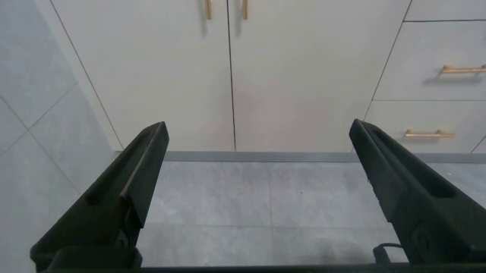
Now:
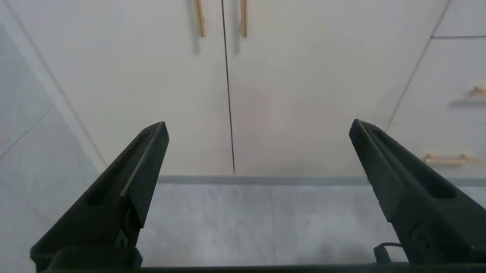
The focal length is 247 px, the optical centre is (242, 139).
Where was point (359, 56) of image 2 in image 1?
[343, 37]
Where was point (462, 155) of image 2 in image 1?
[438, 131]
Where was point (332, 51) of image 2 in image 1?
[320, 33]
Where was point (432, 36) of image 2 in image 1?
[404, 20]
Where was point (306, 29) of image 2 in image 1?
[297, 13]
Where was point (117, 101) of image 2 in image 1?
[132, 79]
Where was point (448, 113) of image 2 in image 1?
[423, 90]
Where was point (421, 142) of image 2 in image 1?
[401, 118]
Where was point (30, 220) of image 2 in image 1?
[58, 180]
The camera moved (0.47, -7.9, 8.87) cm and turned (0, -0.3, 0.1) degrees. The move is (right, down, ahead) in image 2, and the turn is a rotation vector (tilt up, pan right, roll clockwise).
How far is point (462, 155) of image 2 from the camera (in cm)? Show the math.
Same point in image 1: (438, 131)
Lens distortion: too large to triangulate
Depth ≈ 75.1 cm
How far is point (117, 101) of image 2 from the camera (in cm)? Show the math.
Same point in image 1: (132, 79)
Lens distortion: small
Corrected for the turn = (132, 79) rotated by (0, 0.3, -0.1) degrees = (133, 79)
Disparity in y = 79 − 101 = -22 px
Pixels from centre = 79 − 139 = -60 px
Depth = (focal length × move down − pixels from centre × move ahead) / disparity = (247 × (-7.9) − (-60) × 8.87) / (-22) = (-1951.3 − (-532.2)) / (-22) = -1419.1 / (-22) = 64.5 cm
